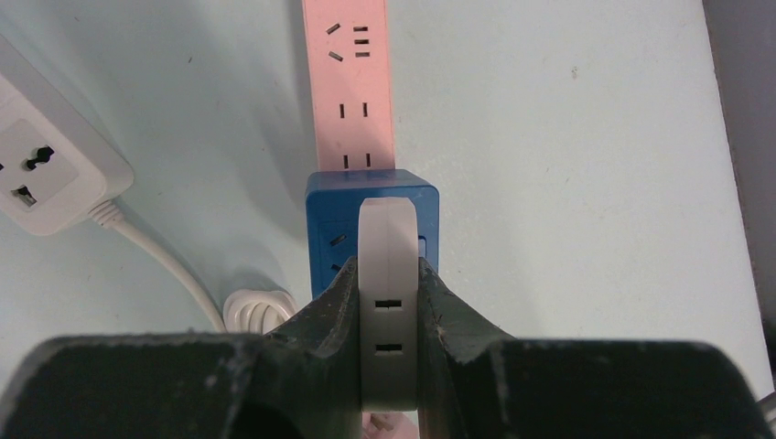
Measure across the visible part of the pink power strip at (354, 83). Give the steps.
Actual size ≈ 4.4 cm
Endpoints: (311, 86), (390, 81)
Apparent size = √((390 − 311)² + (86 − 81)²) = 79 px
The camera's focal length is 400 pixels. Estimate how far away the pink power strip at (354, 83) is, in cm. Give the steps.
Distance = focal length × actual size ÷ apparent size = 400 × 4.4 ÷ 79 = 22.3 cm
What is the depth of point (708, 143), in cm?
30.3
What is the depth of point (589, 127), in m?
0.280
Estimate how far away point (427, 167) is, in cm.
26.4
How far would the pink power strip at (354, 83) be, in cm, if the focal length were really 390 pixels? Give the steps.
Distance = focal length × actual size ÷ apparent size = 390 × 4.4 ÷ 79 = 21.7 cm
